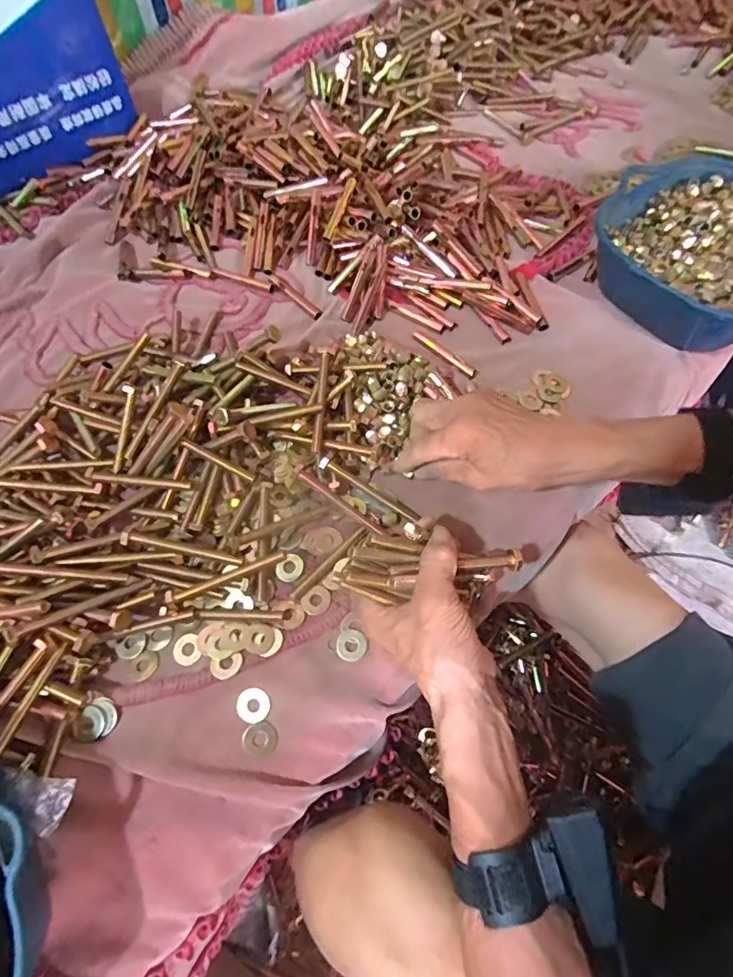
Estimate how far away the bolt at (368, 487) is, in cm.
45.2
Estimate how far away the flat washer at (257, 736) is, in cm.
37.5
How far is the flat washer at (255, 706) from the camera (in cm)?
38.3
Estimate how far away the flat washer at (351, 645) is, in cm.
40.7
